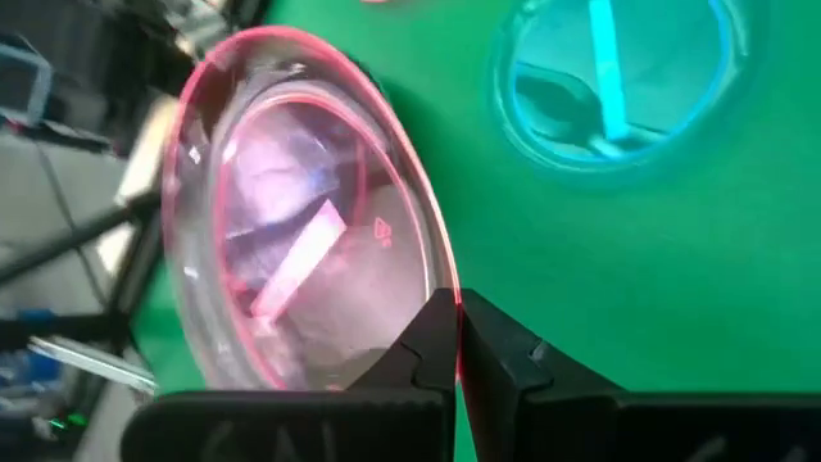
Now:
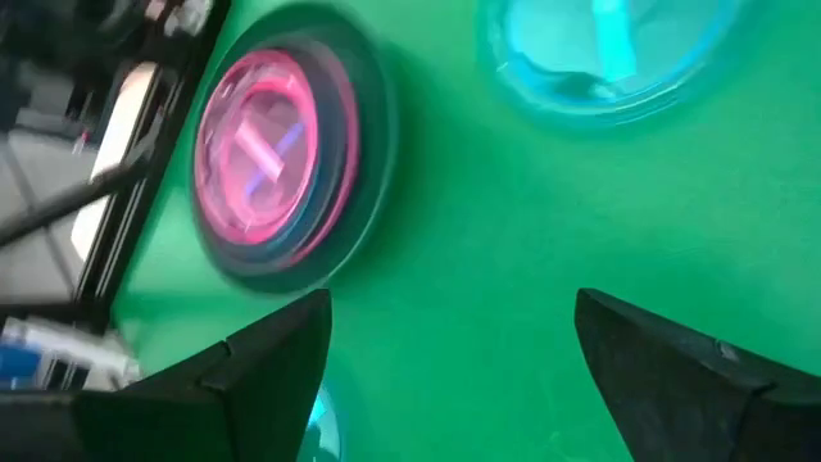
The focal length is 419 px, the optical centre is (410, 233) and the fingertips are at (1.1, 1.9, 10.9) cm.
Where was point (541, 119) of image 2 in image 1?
[545, 173]
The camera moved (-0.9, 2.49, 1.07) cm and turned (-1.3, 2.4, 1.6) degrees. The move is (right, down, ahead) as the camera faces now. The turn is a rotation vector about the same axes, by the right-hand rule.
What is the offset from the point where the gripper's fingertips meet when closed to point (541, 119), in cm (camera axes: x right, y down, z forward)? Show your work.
Match in image 1: (545, 173)
Lens distortion: small
Without the rotation = (545, 173) rotated by (1.3, -2.4, -1.6) degrees = (524, 161)
Disparity in y = 161 - 119 = 42 px
Pixels from centre = 161 - 233 = -72 px
Depth = (focal length * move down - pixels from centre * move ahead) / disparity = (419 * 2.49 - (-72) * 1.07) / 42 = (1043.31 - (-77.04)) / 42 = 1120.35 / 42 = 26.7 cm
Right of the camera = (x - centre x) * depth / focal length = (541 - 410) * 26.7 / 419 = 8.3 cm
Down from the camera = (y - centre y) * depth / focal length = (119 - 233) * 26.7 / 419 = -7.3 cm
From the fingertips = (right, down, depth) - fingertips = (8.3, -7.3, 26.7) - (1.1, 1.9, 10.9) = (7.2, -9.2, 15.8) cm
Would closing now pinch that exact spot? no
